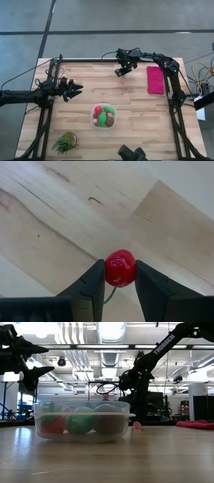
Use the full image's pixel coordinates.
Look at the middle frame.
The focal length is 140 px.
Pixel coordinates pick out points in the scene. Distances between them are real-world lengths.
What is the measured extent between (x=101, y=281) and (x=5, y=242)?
108 millimetres

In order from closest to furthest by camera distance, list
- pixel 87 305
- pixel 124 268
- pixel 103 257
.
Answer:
pixel 87 305
pixel 124 268
pixel 103 257

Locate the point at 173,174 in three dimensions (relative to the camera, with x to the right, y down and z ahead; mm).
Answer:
(45, -45, 97)

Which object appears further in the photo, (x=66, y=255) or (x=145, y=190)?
(x=66, y=255)

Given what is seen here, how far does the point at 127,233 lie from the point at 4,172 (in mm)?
111

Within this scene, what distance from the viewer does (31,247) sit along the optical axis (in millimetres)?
130

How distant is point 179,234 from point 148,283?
2.01 inches

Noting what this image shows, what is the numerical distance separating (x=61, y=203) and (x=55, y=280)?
2.74 inches

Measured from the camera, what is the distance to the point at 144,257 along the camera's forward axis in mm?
116

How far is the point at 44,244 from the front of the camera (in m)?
0.13

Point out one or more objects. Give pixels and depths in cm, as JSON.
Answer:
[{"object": "small red berry", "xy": [119, 267], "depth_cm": 9.4}]

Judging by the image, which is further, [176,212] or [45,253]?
[45,253]

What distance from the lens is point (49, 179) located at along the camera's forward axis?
0.367 feet

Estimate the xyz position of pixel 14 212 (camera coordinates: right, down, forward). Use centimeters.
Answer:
(-7.9, -2.5, 12.4)

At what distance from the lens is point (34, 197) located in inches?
4.63

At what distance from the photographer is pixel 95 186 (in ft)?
0.35

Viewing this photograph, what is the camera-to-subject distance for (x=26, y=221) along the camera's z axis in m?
0.12

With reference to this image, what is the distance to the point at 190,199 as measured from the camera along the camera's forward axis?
0.10 meters
